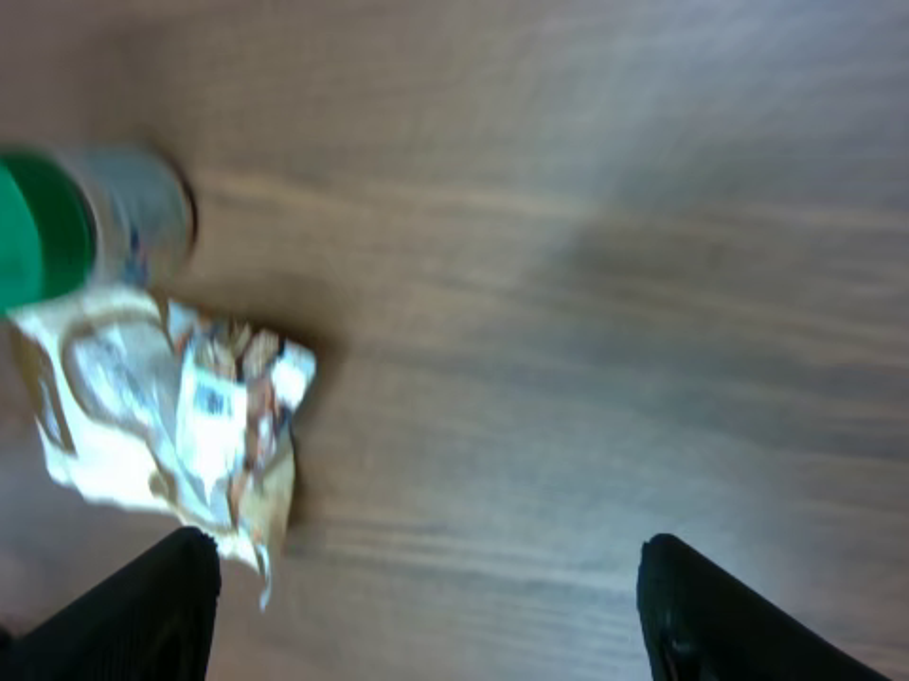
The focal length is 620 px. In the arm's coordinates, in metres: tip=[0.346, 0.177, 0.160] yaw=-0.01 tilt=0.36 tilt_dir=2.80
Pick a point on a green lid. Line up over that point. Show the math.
Green lid: at (2, 201)
Where the gripper would land: (585, 302)
Gap right in the image ~ -0.206 m
Gap up in the image ~ 0.041 m
Image right, in the arm's axes = (cos(yaw), sin(yaw)) = (cos(-0.01), sin(-0.01)) = (1.000, -0.010)
Image up, in the arm's axes = (-sin(yaw), cos(yaw)) = (0.010, 1.000)
Move = gap right * image right + gap up * image up = -0.206 * (1.000, -0.010) + 0.041 * (0.010, 1.000) = (-0.206, 0.043) m
New position = tip + move = (0.346, 0.177) + (-0.206, 0.043) = (0.140, 0.220) m
Length of the move = sqrt((-0.206)**2 + 0.043**2) = 0.210 m
Lined up before moving (within 0.02 m)? 0.210 >= 0.02, so no
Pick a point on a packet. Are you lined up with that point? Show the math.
Packet: at (167, 386)
Where the gripper would land: (585, 302)
Gap right in the image ~ -0.188 m
Gap up in the image ~ -0.050 m
Image right, in the arm's axes = (cos(yaw), sin(yaw)) = (cos(-0.01), sin(-0.01)) = (1.000, -0.010)
Image up, in the arm's axes = (-sin(yaw), cos(yaw)) = (0.010, 1.000)
Move = gap right * image right + gap up * image up = -0.188 * (1.000, -0.010) + (-0.050) * (0.010, 1.000) = (-0.189, -0.048) m
New position = tip + move = (0.346, 0.177) + (-0.189, -0.048) = (0.157, 0.129) m
Length of the move = sqrt((-0.189)**2 + (-0.048)**2) = 0.195 m
Lined up (within 0.02 m)? 0.195 >= 0.02, so no
